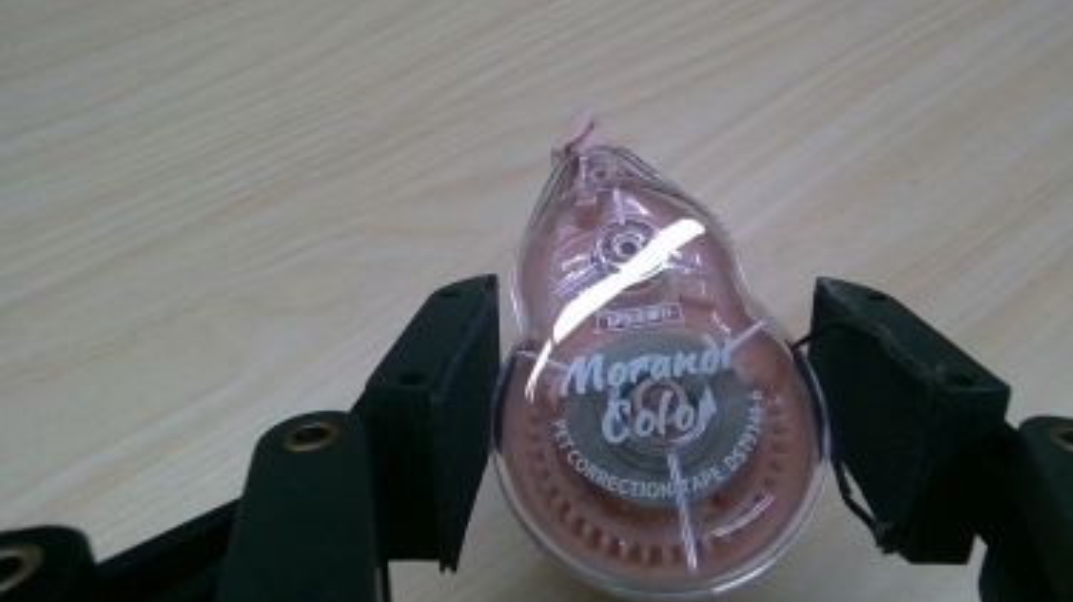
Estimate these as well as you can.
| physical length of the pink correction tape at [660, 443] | 0.06 m. |
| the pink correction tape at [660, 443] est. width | 0.04 m. |
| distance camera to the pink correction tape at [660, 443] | 0.08 m. |
